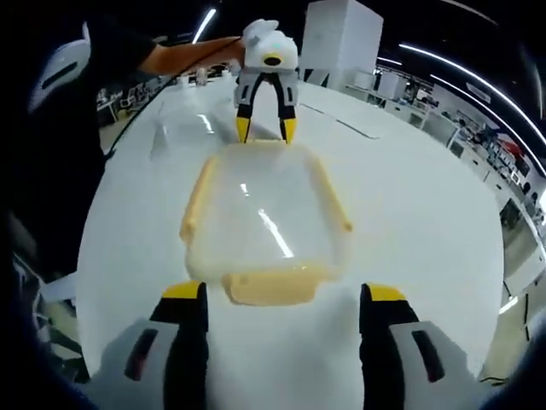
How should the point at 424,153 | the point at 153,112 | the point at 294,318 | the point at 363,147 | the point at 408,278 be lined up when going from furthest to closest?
the point at 153,112
the point at 424,153
the point at 363,147
the point at 408,278
the point at 294,318

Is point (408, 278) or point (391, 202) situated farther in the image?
point (391, 202)

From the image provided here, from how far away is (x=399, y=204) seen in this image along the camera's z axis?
20.4 cm

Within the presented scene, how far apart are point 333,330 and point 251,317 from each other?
0.189 feet

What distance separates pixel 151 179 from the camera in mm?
199

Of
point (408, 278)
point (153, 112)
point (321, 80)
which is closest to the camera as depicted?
point (408, 278)

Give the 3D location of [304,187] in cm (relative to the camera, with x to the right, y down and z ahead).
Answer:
(2.6, -2.4, 20.6)

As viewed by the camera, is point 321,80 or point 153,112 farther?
point 321,80

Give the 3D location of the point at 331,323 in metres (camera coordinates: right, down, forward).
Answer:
(0.035, 0.081, 0.105)

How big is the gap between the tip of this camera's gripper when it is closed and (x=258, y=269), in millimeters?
31

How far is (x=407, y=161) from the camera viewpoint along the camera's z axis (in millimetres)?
316

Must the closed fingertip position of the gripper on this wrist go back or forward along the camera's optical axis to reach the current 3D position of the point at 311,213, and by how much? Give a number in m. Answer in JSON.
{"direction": "forward", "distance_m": 0.051}

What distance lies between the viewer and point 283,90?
23.5 centimetres

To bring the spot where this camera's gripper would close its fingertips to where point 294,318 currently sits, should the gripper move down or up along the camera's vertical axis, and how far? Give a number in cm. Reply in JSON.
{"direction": "down", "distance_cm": 2.0}

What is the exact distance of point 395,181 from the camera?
244 mm

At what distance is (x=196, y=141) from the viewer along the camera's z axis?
0.28m

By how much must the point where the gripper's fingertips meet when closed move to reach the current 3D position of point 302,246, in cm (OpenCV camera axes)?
(0.6, -2.3, 2.2)

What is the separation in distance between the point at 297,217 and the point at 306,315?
0.302 ft

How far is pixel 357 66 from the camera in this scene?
221.9 cm

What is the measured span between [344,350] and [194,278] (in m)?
0.12

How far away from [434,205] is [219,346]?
12.97 inches

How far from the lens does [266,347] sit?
3.58 inches

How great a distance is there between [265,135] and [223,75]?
1463mm

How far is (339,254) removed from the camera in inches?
5.75

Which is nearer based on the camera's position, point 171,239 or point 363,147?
point 171,239

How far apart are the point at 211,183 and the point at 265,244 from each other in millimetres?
103

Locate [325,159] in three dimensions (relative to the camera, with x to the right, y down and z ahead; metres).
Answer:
(0.066, -0.074, 0.262)
